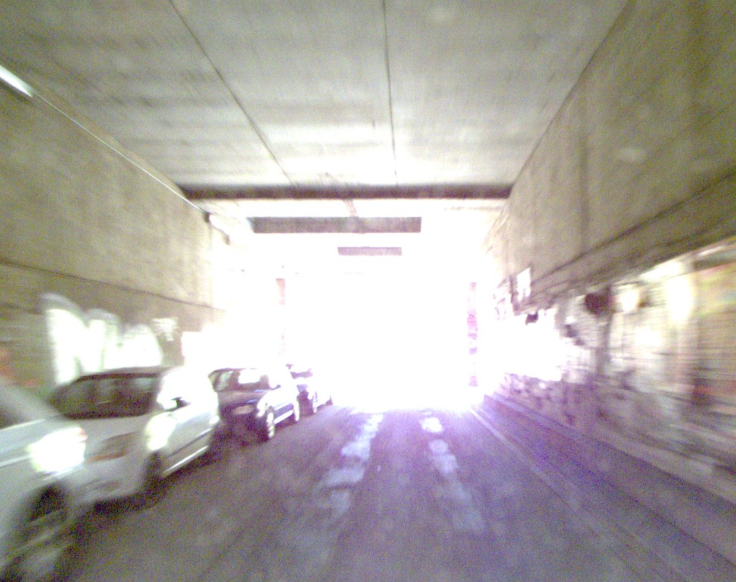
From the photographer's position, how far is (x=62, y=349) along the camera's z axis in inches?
316

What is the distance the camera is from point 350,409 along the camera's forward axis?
16.2 m

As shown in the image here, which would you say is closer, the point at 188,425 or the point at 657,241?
the point at 657,241

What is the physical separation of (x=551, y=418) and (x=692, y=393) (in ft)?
15.0

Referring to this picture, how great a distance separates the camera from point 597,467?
218 inches

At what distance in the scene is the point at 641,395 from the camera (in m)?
5.05

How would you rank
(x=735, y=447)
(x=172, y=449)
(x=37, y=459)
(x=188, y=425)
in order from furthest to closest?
(x=188, y=425) → (x=172, y=449) → (x=37, y=459) → (x=735, y=447)

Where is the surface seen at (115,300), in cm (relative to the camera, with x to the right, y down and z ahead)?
(-421, 22, 957)

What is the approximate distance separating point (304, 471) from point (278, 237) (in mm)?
9547

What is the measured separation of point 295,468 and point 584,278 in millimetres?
4964

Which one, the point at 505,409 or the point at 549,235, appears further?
the point at 505,409

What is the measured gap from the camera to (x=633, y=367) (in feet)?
17.2

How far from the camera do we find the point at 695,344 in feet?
13.3

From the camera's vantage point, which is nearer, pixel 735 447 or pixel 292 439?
pixel 735 447

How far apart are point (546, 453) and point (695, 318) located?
4.06 m

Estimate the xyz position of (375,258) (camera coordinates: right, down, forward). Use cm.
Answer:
(37, -107, 1965)

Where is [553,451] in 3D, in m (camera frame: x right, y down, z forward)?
(2.68, 2.31, 7.35)

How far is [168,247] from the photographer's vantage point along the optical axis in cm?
1169

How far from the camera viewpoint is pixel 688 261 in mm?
4242

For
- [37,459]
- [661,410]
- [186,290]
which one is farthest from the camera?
[186,290]

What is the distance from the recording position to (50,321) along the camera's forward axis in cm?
780

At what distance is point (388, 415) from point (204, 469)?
7.23 m

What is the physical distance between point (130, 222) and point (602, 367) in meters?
8.38
